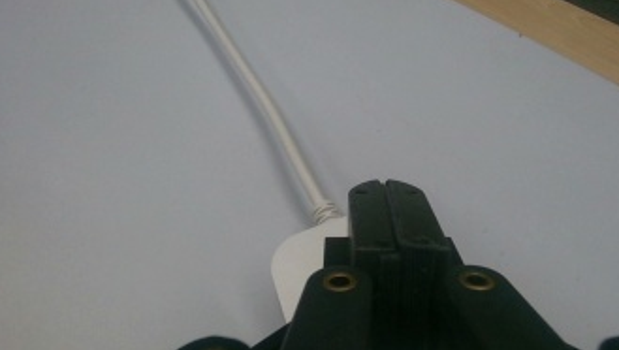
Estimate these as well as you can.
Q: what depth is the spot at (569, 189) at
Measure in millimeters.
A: Estimated at 223 millimeters.
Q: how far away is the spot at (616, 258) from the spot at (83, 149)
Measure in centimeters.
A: Looks like 30.7 centimeters.
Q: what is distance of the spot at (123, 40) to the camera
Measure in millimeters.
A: Maybe 320 millimeters.
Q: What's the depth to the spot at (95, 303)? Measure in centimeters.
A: It's roughly 20.3 centimeters from the lens.
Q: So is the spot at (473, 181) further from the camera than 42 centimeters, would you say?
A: no
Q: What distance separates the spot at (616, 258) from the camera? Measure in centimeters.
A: Around 19.7 centimeters.
